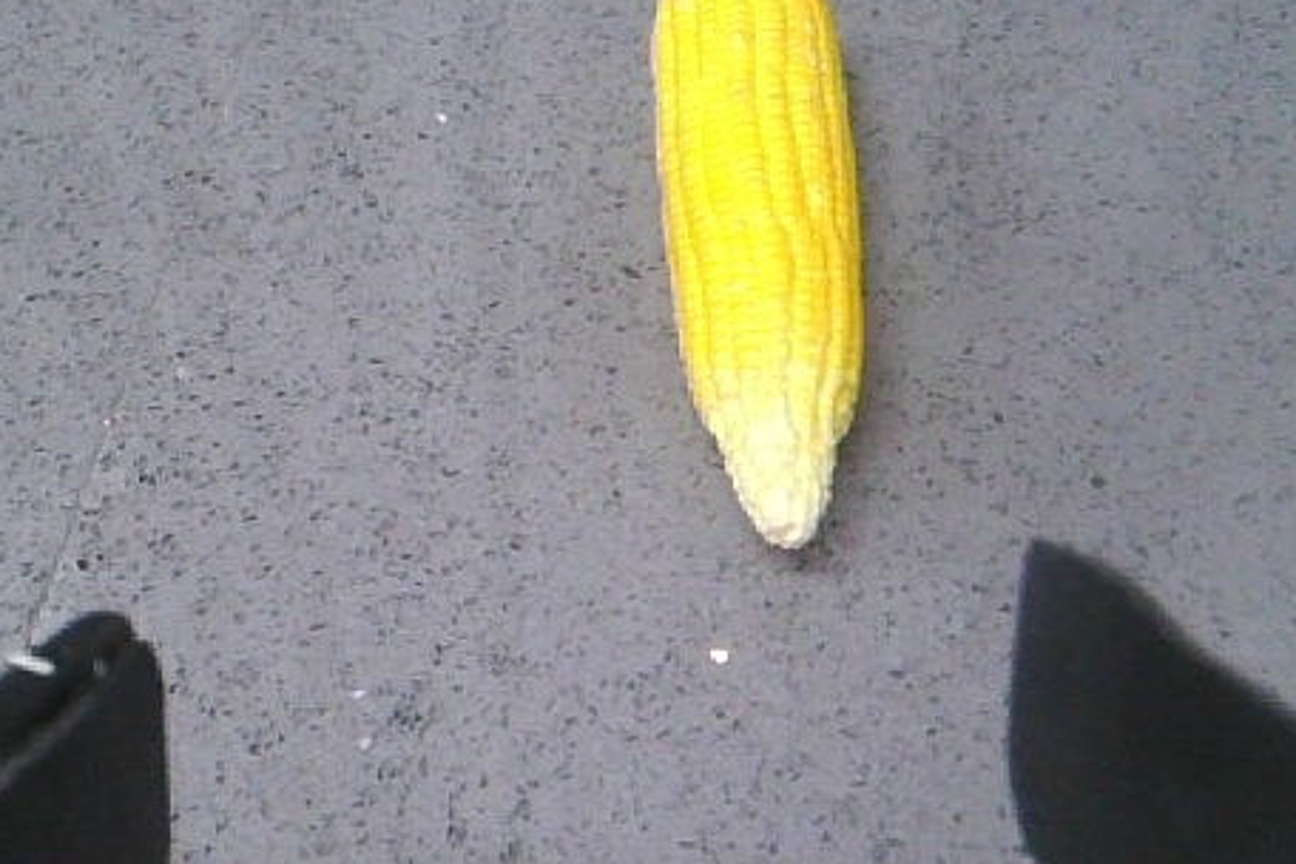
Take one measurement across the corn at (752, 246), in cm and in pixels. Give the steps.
Actual size ≈ 4.5 cm
Edge pixels: (669, 254), (858, 237)
Size in pixels = √((858 − 669)² + (254 − 237)²) = 190 px
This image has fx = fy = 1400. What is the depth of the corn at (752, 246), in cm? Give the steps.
Distance = focal length × actual size ÷ size in pixels = 1400 × 4.5 ÷ 190 = 33.2 cm
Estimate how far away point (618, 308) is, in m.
0.363
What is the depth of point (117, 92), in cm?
41.4
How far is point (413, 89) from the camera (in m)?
0.417
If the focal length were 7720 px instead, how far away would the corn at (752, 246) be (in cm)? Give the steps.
Distance = focal length × actual size ÷ size in pixels = 7720 × 4.5 ÷ 190 = 182.8 cm
